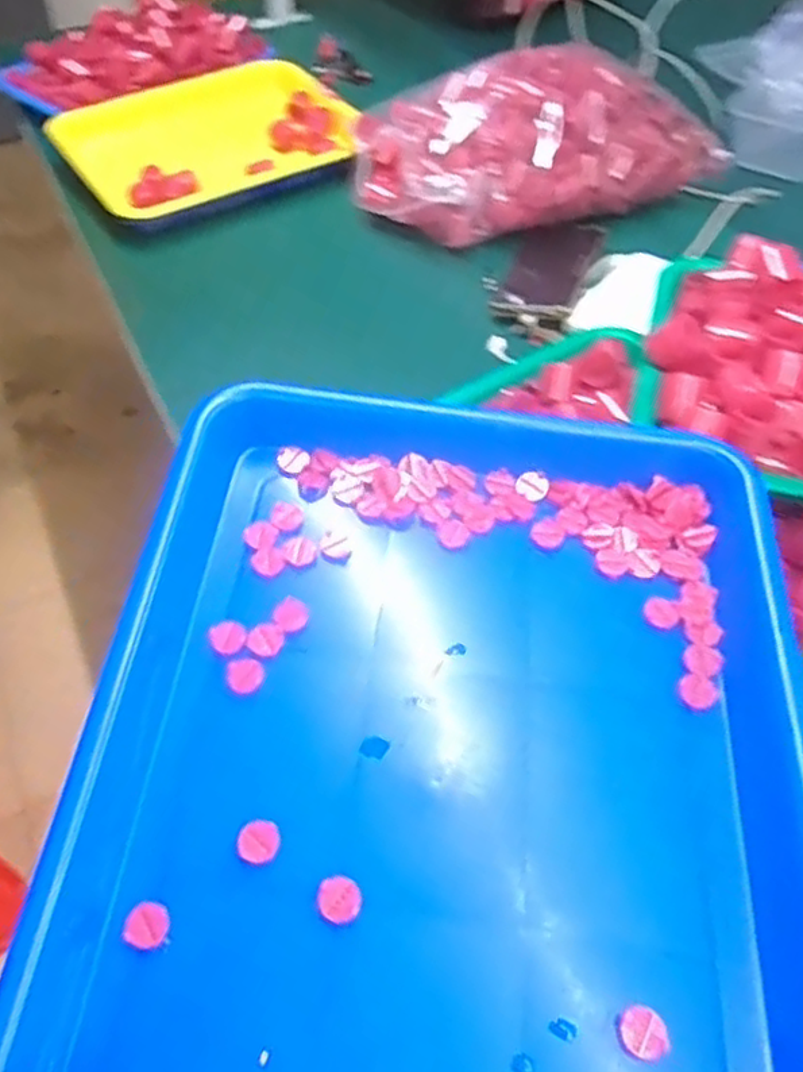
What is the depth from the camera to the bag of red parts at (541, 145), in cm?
90.1
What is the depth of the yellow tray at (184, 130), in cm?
101.7
